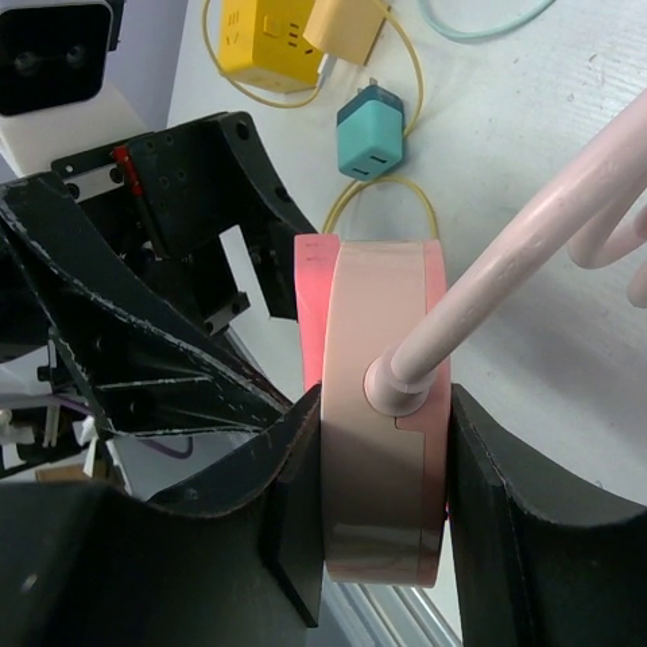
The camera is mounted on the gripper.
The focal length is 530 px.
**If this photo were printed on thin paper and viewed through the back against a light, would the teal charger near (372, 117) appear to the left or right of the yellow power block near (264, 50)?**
left

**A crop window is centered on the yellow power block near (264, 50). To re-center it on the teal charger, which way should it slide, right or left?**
right

